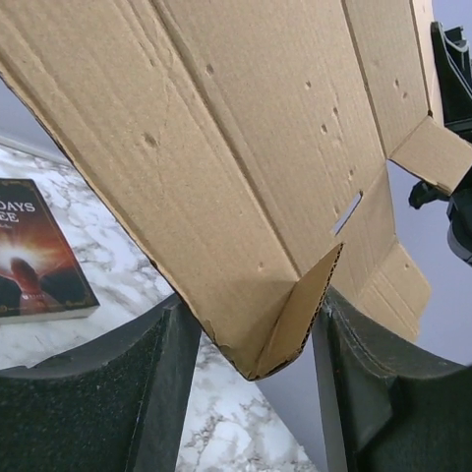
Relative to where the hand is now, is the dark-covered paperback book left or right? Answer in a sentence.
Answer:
Horizontally, the dark-covered paperback book is offset from the gripper to the left.
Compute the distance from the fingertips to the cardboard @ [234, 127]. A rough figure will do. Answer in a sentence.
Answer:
Measured at the fingertips, my distance to the cardboard is 61 millimetres.
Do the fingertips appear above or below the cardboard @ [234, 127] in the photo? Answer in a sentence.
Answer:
The fingertips appear below the cardboard @ [234, 127] in the photo.
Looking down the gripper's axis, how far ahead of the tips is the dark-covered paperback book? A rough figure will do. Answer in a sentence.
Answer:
Counting only the direction the gripper points, the dark-covered paperback book is ahead of the jaw tips by 149 millimetres.
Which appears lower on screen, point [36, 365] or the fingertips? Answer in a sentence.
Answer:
In the picture, point [36, 365] appears lower than the fingertips.
